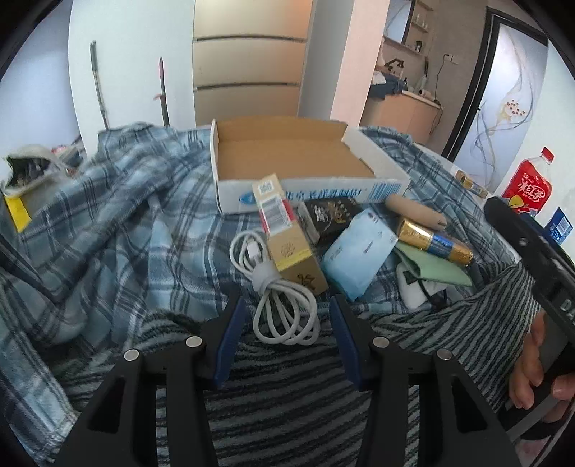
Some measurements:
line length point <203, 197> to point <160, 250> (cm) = 9.6
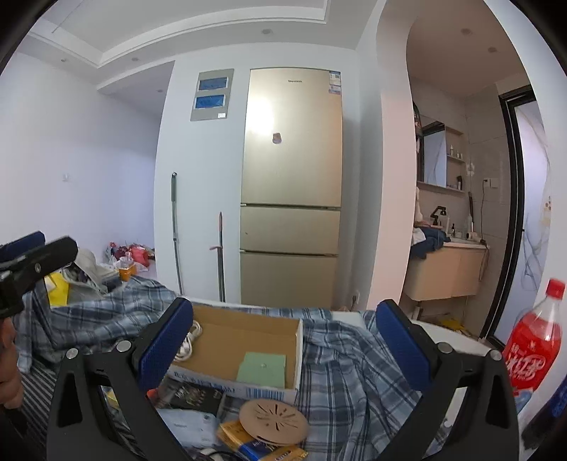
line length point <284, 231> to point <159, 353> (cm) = 107.3
